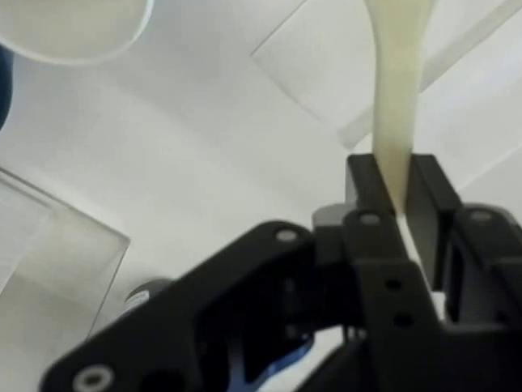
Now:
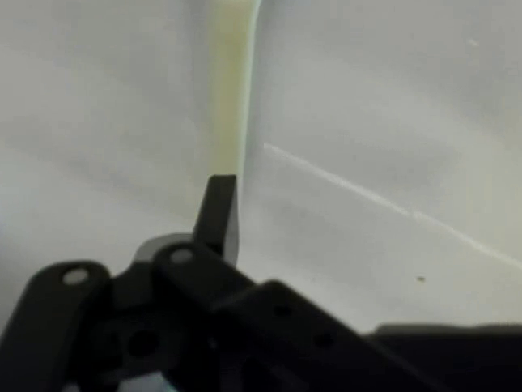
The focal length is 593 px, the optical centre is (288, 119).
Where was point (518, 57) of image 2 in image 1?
out of view
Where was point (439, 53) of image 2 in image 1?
out of view
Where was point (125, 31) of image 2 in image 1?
out of view
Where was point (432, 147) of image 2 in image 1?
out of view
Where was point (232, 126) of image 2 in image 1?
out of view
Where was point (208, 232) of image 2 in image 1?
on the gripper
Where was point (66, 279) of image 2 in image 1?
on the gripper
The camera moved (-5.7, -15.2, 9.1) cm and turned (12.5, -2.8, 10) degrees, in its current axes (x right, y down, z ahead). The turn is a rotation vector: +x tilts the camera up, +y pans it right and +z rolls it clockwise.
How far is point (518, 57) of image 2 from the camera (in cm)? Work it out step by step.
In image 1: out of view, so can't triangulate
Depth by eye ~ 18.2 cm
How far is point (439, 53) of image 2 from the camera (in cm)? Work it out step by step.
In image 1: out of view, so can't triangulate
Depth by eye ~ 18.3 cm
